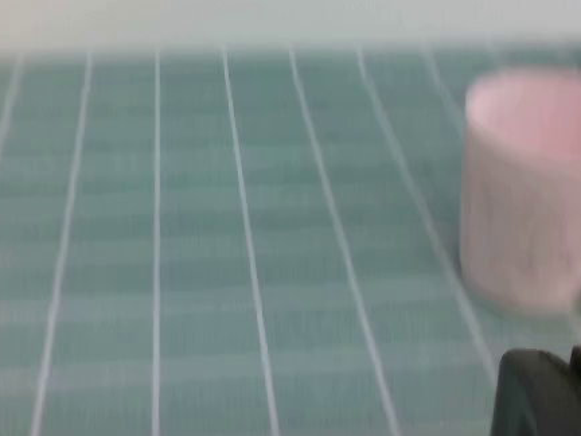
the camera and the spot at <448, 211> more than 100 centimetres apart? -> no
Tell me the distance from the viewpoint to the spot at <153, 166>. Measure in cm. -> Approximately 46.8 centimetres.
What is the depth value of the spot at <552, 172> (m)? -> The spot at <552, 172> sits about 0.342 metres away.
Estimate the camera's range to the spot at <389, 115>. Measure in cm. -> 52.4 centimetres or so.
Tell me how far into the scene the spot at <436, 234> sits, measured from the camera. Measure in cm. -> The depth is 42.6 centimetres.
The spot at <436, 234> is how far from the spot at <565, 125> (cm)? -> About 8.2 centimetres apart.
